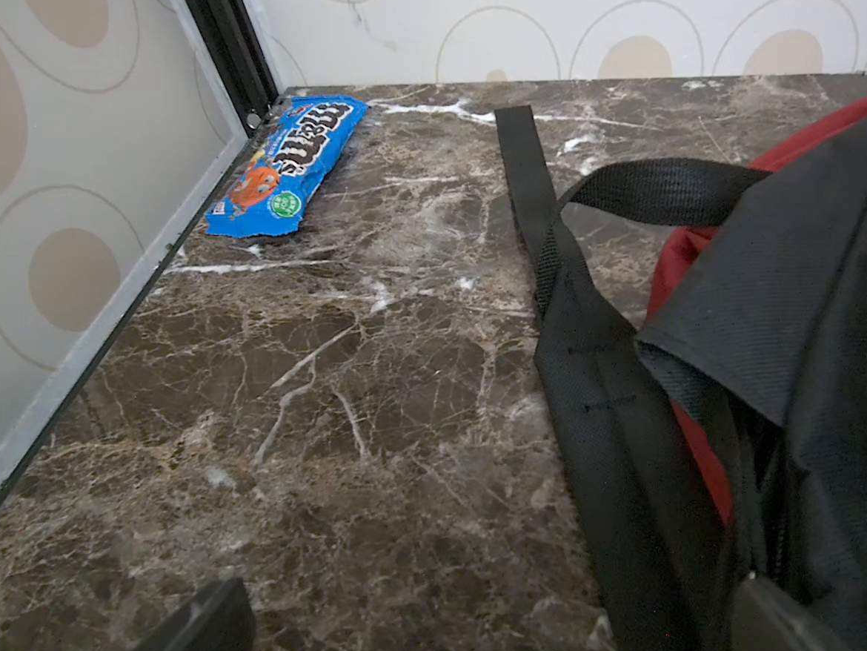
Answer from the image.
What two moves in the plane at right angles to the fingers would put the TCP in line with the black bag near (841,345)? Answer in a sentence. Correction is 0.099 m to the right and 0.019 m up.
Teleop check — nudging the hand 0.03 m forward, would it still be short of the black bag near (841,345)? Answer yes or no. Yes
how much to nudge the hand left or right for the blue candy packet
Answer in a sentence. It's 0.125 m to the left.
If we only count the gripper's forward direction, how far is the blue candy packet from the fingertips? Tell me briefly. Around 0.219 m to go.
